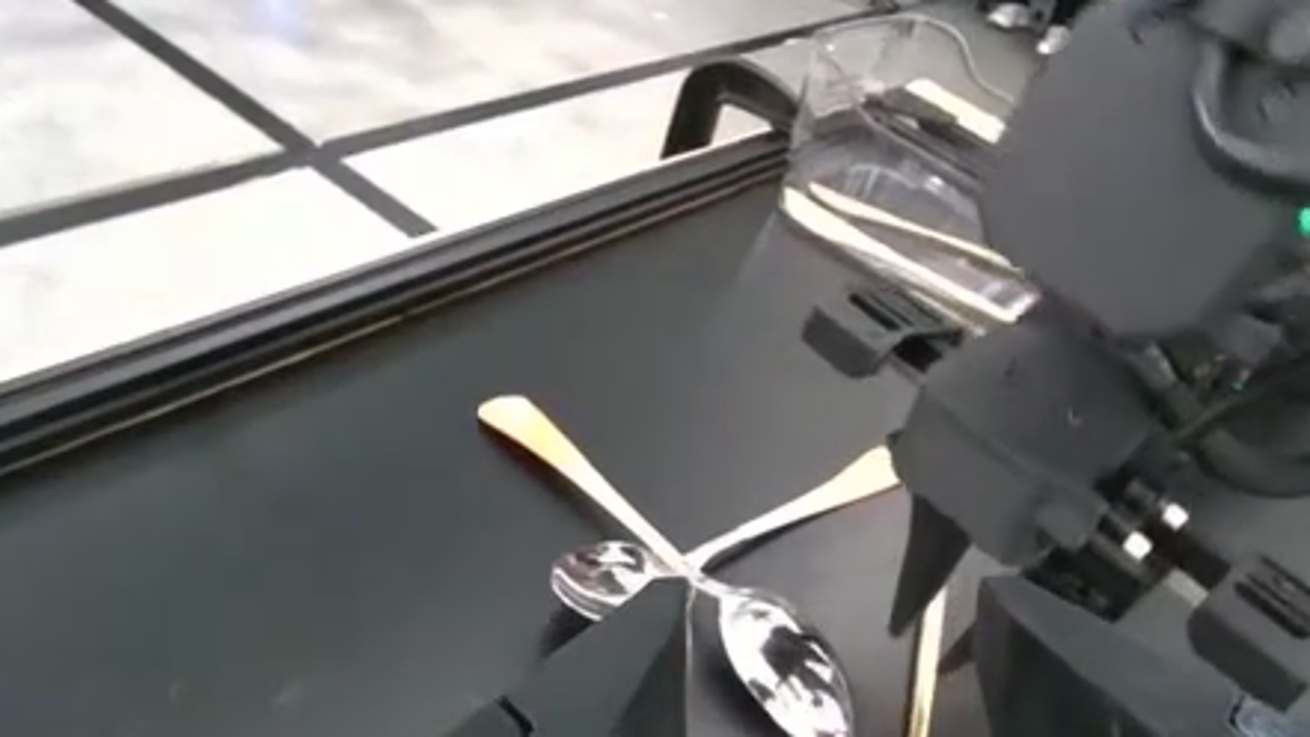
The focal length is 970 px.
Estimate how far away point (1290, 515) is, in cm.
52.9
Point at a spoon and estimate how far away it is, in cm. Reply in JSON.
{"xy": [782, 658], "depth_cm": 34.1}
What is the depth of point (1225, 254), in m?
0.183
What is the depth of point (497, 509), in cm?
36.9
